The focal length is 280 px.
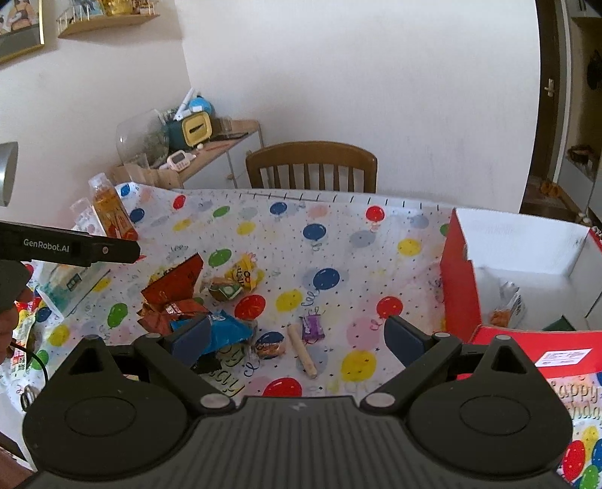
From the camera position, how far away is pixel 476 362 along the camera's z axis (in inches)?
3.00

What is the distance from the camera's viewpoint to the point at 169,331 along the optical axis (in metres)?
0.304

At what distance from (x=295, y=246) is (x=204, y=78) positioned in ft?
3.736

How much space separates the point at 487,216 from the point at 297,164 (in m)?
0.710

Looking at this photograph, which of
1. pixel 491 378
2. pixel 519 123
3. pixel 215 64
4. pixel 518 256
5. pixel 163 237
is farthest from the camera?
pixel 215 64

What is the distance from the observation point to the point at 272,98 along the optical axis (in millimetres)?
1126

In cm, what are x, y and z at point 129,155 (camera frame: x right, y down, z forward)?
(-59.7, -33.9, 82.4)

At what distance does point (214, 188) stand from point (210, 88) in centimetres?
61.4

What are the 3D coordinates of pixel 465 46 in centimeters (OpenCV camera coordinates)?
(64.6, -78.9, 72.3)

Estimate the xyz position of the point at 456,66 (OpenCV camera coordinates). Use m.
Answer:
(0.619, -0.720, 0.792)

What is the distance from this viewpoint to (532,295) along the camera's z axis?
321mm

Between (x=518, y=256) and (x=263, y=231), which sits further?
(x=263, y=231)

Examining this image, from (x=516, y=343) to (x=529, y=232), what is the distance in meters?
0.381

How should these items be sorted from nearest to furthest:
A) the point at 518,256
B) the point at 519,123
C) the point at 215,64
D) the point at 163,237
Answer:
the point at 518,256
the point at 163,237
the point at 519,123
the point at 215,64

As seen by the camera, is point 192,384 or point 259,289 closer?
point 192,384

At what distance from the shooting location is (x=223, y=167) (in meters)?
1.002

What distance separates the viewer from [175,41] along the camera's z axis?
3.203ft

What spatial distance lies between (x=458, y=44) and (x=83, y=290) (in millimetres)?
1390

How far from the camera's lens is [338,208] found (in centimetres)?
58.1

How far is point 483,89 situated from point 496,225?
0.889 metres

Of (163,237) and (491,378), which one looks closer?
(491,378)

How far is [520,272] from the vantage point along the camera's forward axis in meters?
0.360

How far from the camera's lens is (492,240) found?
13.87 inches
